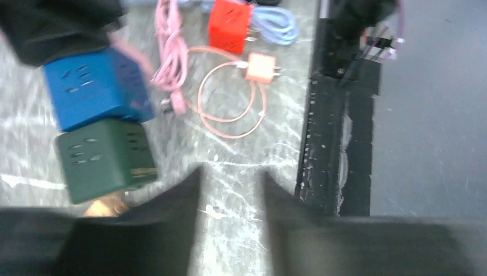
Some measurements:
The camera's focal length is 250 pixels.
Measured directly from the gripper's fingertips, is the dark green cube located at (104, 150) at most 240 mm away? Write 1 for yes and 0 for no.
1
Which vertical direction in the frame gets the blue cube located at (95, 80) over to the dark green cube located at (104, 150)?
Down.
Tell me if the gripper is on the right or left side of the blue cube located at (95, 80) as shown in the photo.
Right.
